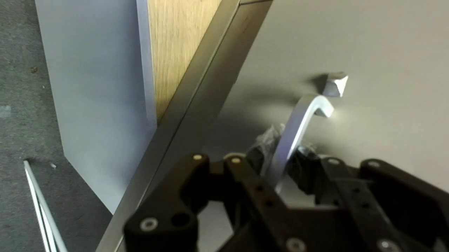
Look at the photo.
- If I flick the metal handle sideways toward whichever left-or-right border of the image is farthest, does it go left or right?
- left
- If you guide a person facing the camera toward the metal handle by clock directions, with 12 straight ahead, is it closer to 3 o'clock or 9 o'clock?
- 9 o'clock
